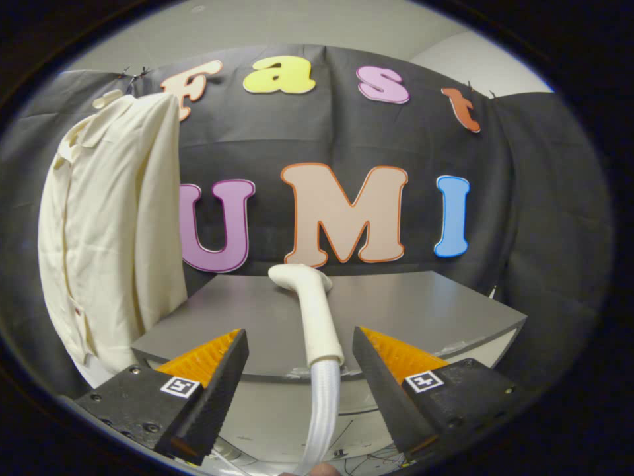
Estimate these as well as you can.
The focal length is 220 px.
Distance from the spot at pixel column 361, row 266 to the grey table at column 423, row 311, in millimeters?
That's roughly 334 mm.

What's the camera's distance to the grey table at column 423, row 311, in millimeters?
Somewhere near 288 mm.

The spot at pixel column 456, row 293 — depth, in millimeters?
That's 352 mm.

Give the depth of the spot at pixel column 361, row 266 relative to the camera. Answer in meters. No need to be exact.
Roughly 0.62 m.

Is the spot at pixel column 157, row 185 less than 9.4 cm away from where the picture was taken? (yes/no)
No.

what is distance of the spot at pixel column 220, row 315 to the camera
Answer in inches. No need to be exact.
Roughly 11 in.

